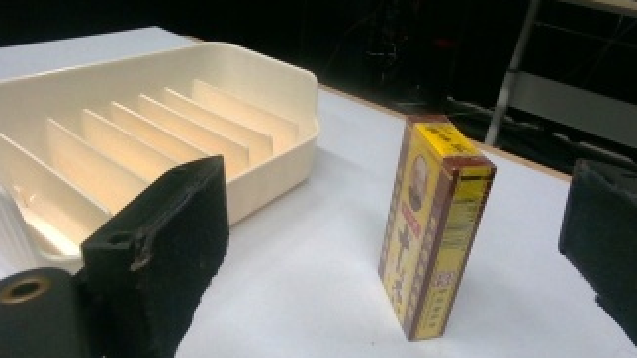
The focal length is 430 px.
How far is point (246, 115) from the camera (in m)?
0.366
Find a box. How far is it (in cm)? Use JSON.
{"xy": [444, 171], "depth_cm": 20.4}
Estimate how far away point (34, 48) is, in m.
0.582
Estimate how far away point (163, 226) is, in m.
0.067
